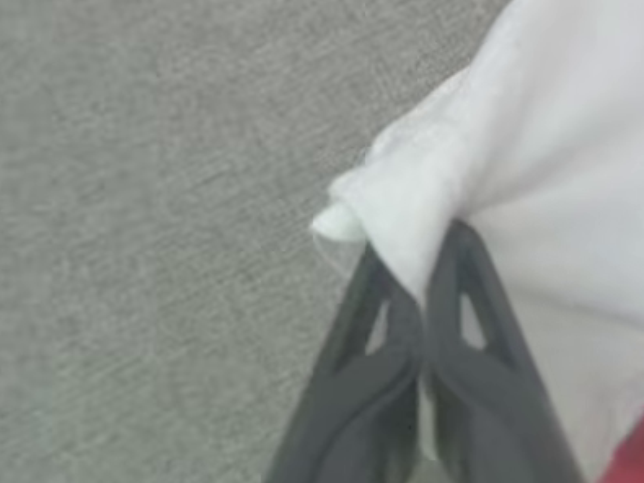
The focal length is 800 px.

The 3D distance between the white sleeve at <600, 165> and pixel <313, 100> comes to 8.9 cm.
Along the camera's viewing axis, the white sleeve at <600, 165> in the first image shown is 12.5 cm out.
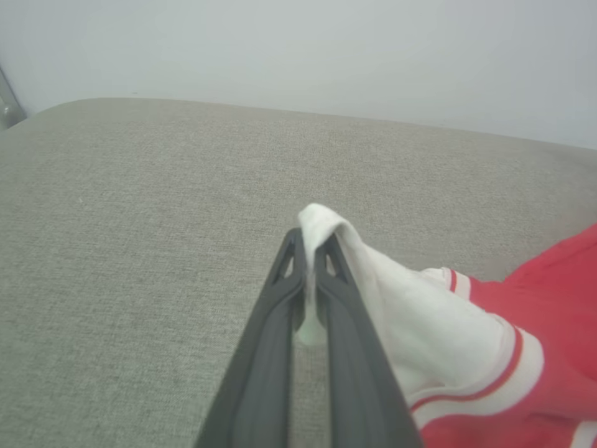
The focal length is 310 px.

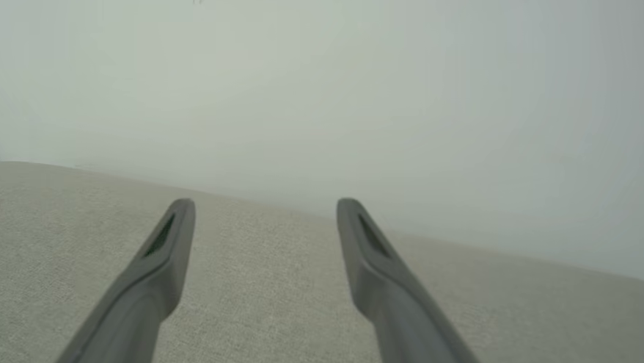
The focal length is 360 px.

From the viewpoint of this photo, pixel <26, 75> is 67.0 cm away.
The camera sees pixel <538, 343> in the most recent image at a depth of 31.8 cm.
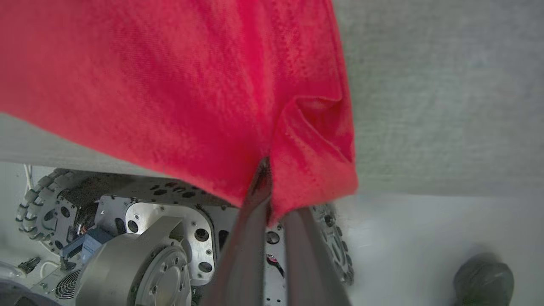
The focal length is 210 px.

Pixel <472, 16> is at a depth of 7.0 cm.
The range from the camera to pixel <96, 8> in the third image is 58.3 cm.
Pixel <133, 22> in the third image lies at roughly 58.2 cm from the camera.
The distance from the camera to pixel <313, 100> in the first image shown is 19.7 cm.
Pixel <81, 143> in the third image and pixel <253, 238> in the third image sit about 56.7 cm from each other.
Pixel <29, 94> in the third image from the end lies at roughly 65.9 cm from the camera.
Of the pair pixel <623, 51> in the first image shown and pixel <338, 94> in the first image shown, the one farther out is pixel <338, 94> in the first image shown.
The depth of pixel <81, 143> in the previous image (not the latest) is 71.4 cm.
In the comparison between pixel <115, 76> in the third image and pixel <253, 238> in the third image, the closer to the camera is pixel <253, 238> in the third image.
